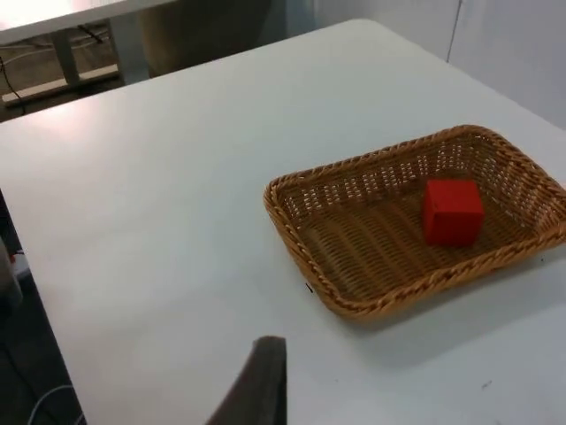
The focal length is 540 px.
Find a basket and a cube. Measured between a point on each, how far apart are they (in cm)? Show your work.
Basket: at (296, 249), depth ≈ 50.4 cm
Cube: at (451, 212), depth ≈ 53.1 cm
Difference across the image ≈ 15.7 cm
Depth difference = 53.1 - 50.4 = 2.7 cm
Distance = sqrt(difference across the image^2 + depth difference^2) = sqrt(15.7^2 + 2.7^2) = 15.9 cm
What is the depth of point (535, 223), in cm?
58.1
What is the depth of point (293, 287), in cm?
55.0
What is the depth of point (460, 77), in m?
0.839
